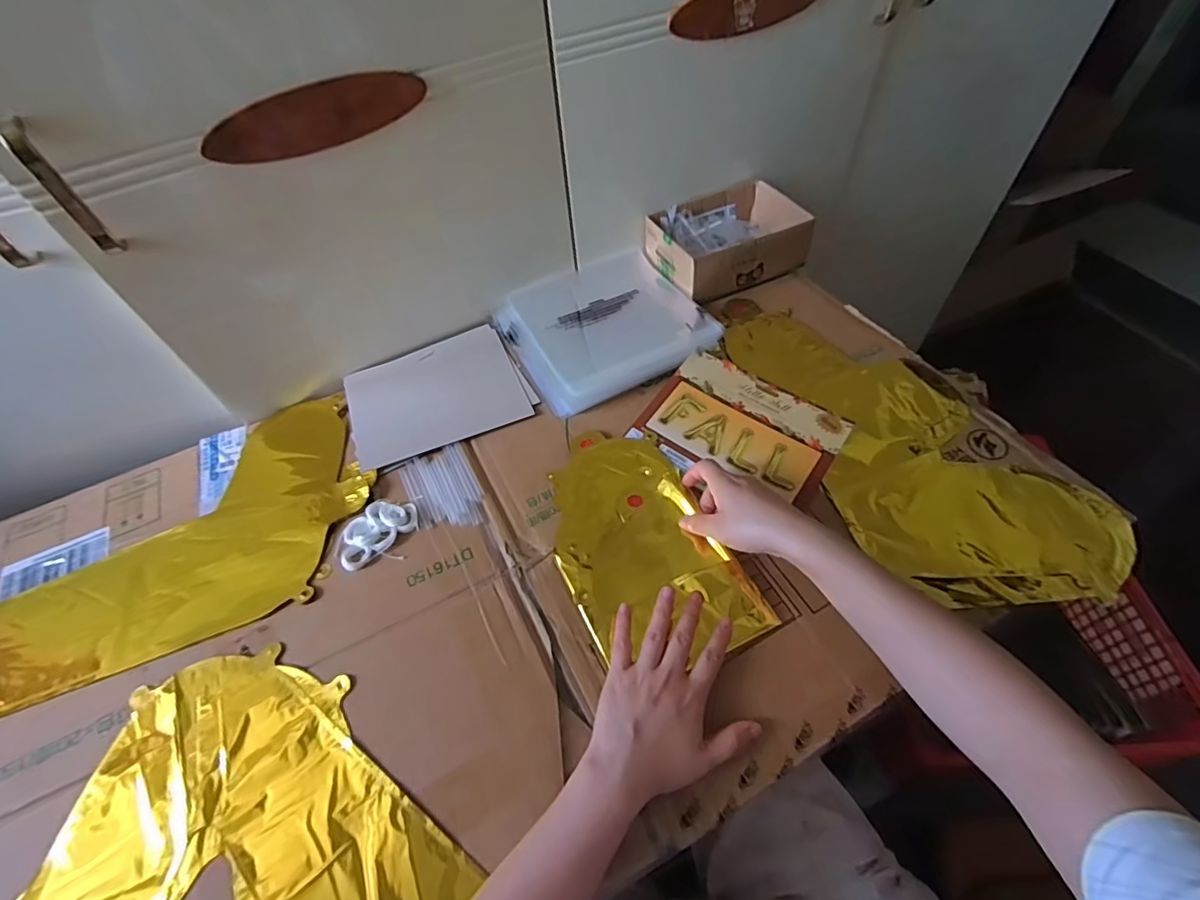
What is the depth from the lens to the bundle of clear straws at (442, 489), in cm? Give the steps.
Edge pixels: (441, 448), (474, 525)
Actual span parallel to the image plane ≈ 8.6 cm
Span in pixels = sqrt((474 - 441)^2 + (525 - 448)^2) = 84 px
Focal length ≈ 530 px
Distance = focal length * actual span / span in pixels = 530 * 8.6 / 84 = 54.3 cm
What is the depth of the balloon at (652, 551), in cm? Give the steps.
Edge pixels: (590, 445), (696, 658)
Actual span parallel to the image plane ≈ 22.8 cm
Span in pixels = sqrt((696 - 590)^2 + (658 - 445)^2) = 238 px
Distance = focal length * actual span / span in pixels = 530 * 22.8 / 238 = 50.8 cm
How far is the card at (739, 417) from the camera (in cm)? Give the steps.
Edge pixels: (661, 392), (822, 475)
Actual span parallel to the image plane ≈ 19.2 cm
Span in pixels = sqrt((822 - 661)^2 + (475 - 392)^2) = 181 px
Distance = focal length * actual span / span in pixels = 530 * 19.2 / 181 = 56.2 cm
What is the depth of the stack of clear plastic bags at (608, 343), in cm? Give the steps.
Edge pixels: (526, 375), (691, 299)
Actual span parallel to the image plane ≈ 22.8 cm
Span in pixels = sqrt((691 - 526)^2 + (375 - 299)^2) = 182 px
Distance = focal length * actual span / span in pixels = 530 * 22.8 / 182 = 66.4 cm
